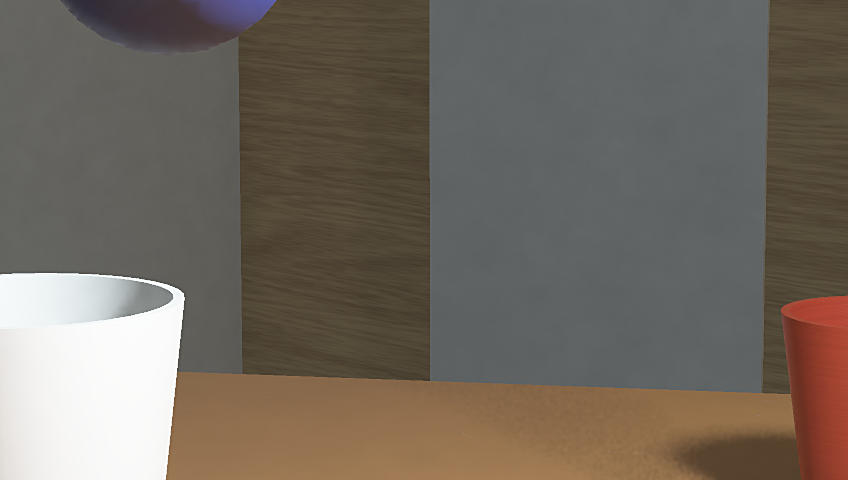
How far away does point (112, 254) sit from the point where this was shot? 460 cm
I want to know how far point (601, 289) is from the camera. 313 cm
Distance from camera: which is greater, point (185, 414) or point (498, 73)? Point (498, 73)
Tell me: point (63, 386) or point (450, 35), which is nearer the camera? Point (63, 386)
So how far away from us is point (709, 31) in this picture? 306 cm
